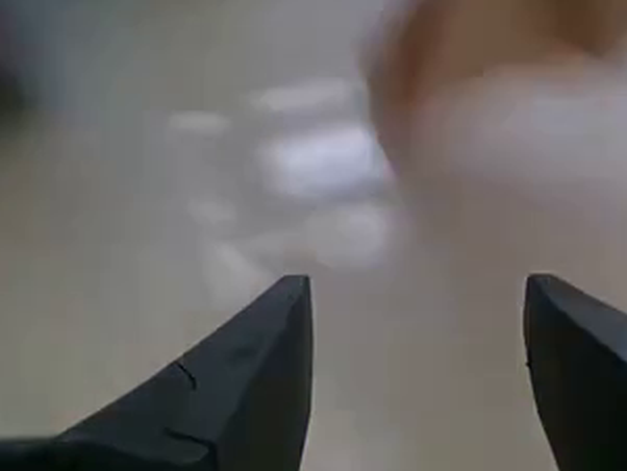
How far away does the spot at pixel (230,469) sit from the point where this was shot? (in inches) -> 2.5
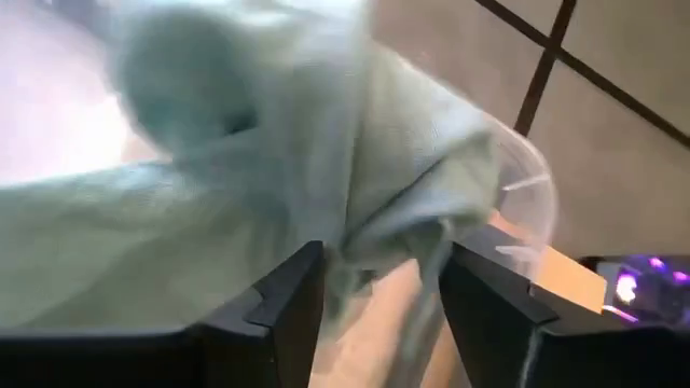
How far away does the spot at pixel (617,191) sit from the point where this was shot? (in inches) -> 59.7
